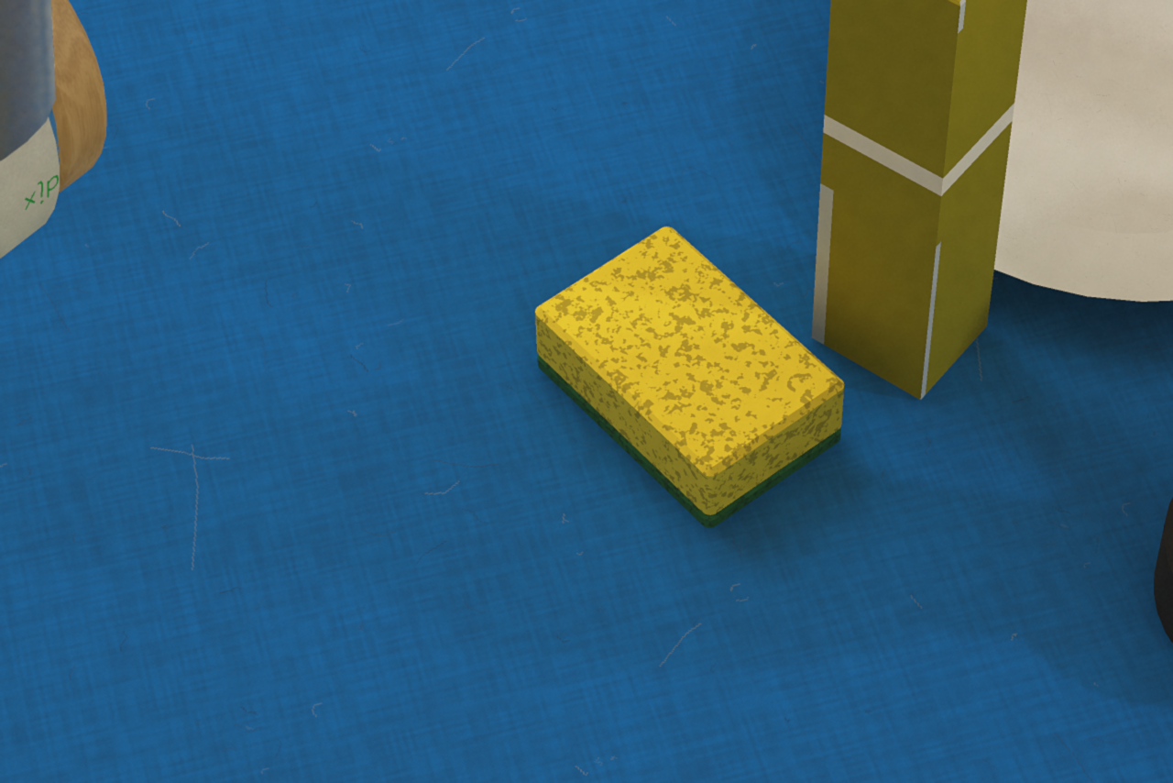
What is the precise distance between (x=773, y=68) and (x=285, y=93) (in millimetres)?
173

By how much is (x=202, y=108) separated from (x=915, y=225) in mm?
282

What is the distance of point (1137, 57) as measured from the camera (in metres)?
1.139

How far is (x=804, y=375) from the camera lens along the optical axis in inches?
40.18

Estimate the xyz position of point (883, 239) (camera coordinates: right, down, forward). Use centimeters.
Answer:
(9.2, -4.7, 100.6)

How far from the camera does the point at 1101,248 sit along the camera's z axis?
1.079 metres

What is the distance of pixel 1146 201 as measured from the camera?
109.8cm

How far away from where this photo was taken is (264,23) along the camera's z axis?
116.3cm

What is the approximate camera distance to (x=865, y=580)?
39.70 inches

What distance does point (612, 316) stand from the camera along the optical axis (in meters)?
1.037

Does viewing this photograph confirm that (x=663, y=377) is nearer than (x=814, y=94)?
Yes

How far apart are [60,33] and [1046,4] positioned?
0.558 m

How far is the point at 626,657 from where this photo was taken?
99.2cm

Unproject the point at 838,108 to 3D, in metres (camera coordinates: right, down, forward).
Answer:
(0.076, -0.085, 0.977)

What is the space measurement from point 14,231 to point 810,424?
392 millimetres

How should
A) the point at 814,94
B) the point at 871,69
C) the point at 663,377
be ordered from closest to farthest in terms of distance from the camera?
the point at 871,69 → the point at 663,377 → the point at 814,94

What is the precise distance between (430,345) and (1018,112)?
224 millimetres

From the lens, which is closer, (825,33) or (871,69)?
(871,69)

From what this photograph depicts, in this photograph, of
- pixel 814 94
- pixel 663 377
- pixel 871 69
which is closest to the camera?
pixel 871 69

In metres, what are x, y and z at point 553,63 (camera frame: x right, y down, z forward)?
(-0.012, -0.116, 1.148)

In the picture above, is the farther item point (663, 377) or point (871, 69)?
point (663, 377)

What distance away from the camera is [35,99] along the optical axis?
584 millimetres

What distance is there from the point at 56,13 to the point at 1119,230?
0.508 m
